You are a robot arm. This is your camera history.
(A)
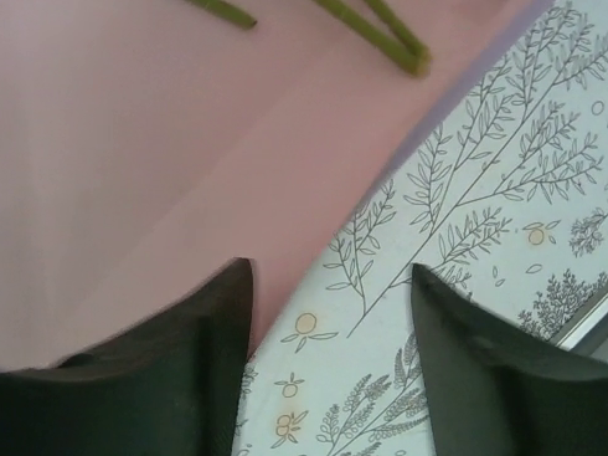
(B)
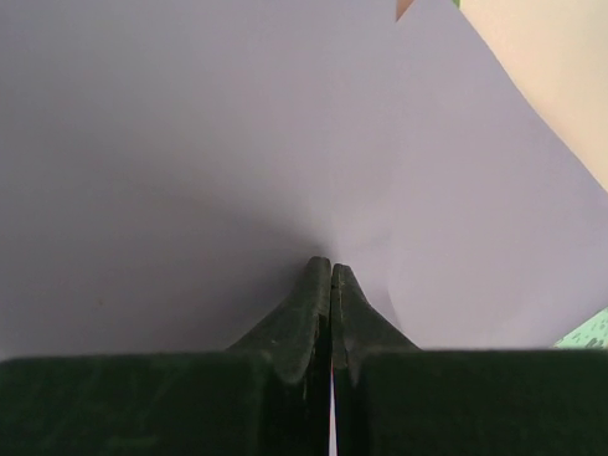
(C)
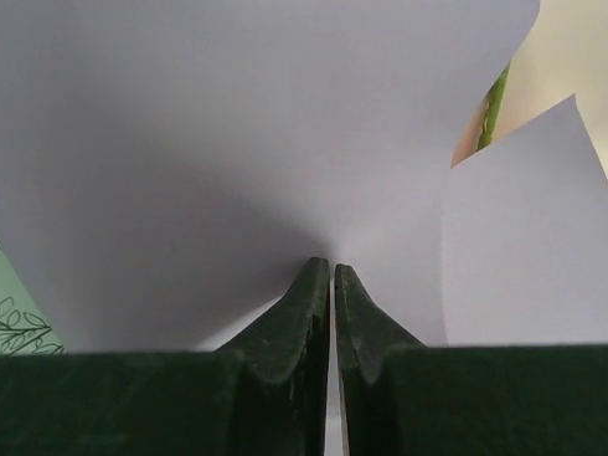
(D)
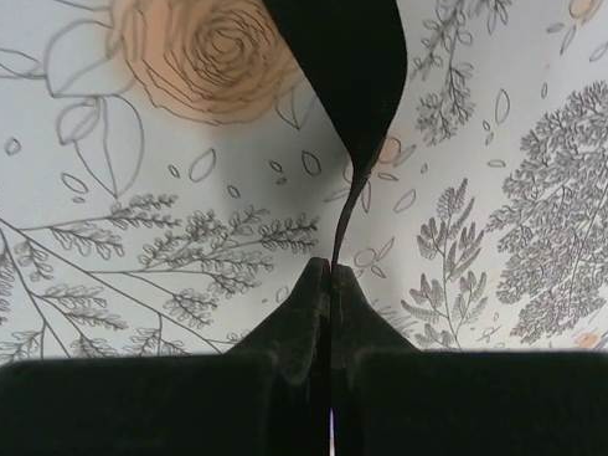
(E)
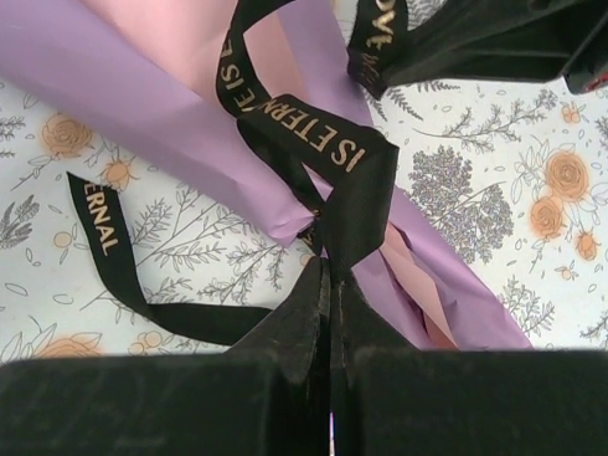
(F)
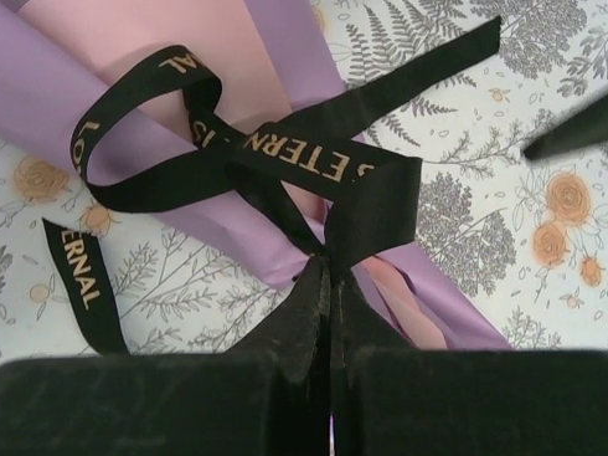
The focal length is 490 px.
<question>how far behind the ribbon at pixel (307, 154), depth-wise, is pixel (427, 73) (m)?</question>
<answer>Just about 0.164 metres.</answer>
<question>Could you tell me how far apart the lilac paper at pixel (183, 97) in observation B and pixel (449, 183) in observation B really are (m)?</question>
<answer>0.104 metres</answer>
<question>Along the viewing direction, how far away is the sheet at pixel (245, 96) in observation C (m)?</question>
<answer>Its depth is about 0.126 metres.</answer>
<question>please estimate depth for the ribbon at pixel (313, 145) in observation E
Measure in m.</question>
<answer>I'd estimate 0.183 metres.</answer>
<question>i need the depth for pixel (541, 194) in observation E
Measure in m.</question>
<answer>Depth: 0.357 metres.</answer>
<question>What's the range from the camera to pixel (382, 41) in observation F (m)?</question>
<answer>Estimated at 0.343 metres.</answer>
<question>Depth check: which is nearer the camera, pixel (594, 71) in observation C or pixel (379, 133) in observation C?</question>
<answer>Going with pixel (379, 133) in observation C.</answer>
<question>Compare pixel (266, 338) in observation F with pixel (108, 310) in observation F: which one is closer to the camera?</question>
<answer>It's pixel (266, 338) in observation F.</answer>
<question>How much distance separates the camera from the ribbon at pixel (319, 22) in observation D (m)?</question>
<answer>Close to 0.102 metres.</answer>
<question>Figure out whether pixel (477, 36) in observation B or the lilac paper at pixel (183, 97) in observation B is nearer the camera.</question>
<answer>Looks like the lilac paper at pixel (183, 97) in observation B.</answer>
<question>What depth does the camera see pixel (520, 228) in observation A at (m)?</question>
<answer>Depth: 0.205 metres.</answer>
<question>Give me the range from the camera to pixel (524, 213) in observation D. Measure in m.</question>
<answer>0.172 metres.</answer>
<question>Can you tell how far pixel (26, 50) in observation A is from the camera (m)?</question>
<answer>Close to 0.156 metres.</answer>
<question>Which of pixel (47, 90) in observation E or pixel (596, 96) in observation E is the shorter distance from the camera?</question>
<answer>The nearer one is pixel (47, 90) in observation E.</answer>
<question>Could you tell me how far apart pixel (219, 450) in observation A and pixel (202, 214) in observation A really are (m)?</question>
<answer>Just about 0.088 metres.</answer>
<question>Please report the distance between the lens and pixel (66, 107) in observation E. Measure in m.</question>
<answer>Approximately 0.263 metres.</answer>
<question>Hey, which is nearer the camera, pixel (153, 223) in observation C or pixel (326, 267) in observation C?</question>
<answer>Should be pixel (153, 223) in observation C.</answer>
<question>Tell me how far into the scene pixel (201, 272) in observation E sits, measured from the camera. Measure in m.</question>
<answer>Roughly 0.298 metres.</answer>
